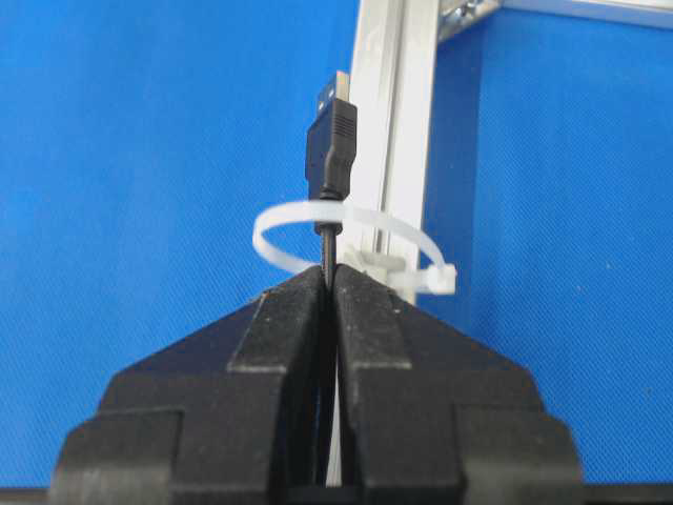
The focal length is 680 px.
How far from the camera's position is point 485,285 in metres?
0.241

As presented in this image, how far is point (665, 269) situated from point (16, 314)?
0.227 m

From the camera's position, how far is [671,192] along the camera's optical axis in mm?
259

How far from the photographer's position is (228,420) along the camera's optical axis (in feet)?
0.234

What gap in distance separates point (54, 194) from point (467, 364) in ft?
0.668

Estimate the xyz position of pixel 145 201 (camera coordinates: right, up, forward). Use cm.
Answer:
(-6.8, 2.2, 24.8)

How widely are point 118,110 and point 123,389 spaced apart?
0.686ft

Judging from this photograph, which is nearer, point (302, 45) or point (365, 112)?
point (365, 112)

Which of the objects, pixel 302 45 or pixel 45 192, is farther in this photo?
pixel 302 45

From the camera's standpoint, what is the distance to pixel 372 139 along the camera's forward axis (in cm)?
23.0

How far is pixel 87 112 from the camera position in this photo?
10.32 inches

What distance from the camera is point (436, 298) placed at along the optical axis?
0.238m

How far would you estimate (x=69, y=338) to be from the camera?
0.227 m

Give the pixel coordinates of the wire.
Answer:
(326, 246)

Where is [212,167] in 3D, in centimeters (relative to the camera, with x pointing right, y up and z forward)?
(-4.4, 3.5, 25.5)

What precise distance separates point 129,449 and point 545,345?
19.1cm

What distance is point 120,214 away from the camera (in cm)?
24.6

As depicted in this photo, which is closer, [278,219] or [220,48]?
[278,219]
